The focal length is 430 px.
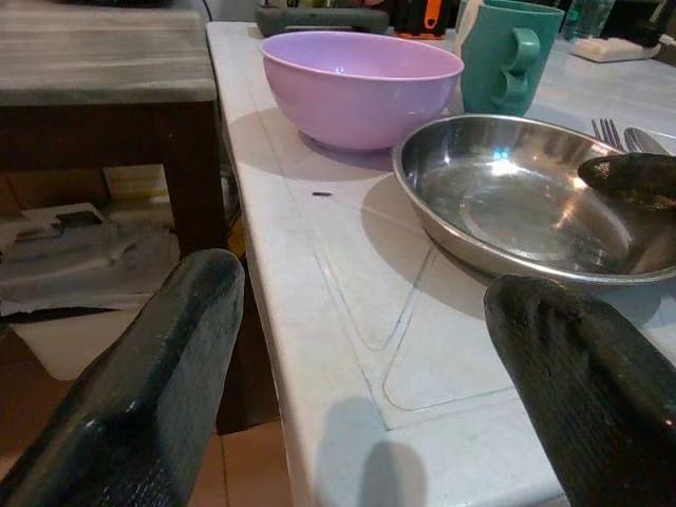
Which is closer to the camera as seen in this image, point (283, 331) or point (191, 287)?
point (191, 287)

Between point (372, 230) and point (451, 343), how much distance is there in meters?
0.086

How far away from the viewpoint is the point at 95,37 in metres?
0.542

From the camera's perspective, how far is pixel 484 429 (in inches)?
6.00

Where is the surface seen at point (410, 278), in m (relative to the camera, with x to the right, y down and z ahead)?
(0.033, 0.013, 0.216)

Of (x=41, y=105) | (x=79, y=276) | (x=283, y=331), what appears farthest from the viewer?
(x=79, y=276)

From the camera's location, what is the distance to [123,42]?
0.532 meters

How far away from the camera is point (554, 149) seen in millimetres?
281

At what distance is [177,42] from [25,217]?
2.010 feet

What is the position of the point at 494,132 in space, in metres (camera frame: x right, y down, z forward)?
(0.100, -0.080, 0.287)

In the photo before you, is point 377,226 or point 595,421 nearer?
point 595,421

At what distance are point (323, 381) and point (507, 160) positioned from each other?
20.7 centimetres

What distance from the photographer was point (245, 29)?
0.669m

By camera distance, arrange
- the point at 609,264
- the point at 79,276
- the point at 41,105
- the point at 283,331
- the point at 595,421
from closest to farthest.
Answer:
the point at 595,421 < the point at 283,331 < the point at 609,264 < the point at 41,105 < the point at 79,276

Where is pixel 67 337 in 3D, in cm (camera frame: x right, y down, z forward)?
(-56.9, 17.6, 87.0)

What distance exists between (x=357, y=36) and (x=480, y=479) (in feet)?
1.110

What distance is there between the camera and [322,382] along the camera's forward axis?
162mm

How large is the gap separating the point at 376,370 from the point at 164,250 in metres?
0.856

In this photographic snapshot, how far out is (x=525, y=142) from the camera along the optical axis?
286 millimetres

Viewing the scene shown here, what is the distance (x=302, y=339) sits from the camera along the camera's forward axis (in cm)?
17.8

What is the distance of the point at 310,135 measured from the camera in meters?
0.311

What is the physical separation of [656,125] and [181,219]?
21.41 inches

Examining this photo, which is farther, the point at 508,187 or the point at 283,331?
the point at 508,187
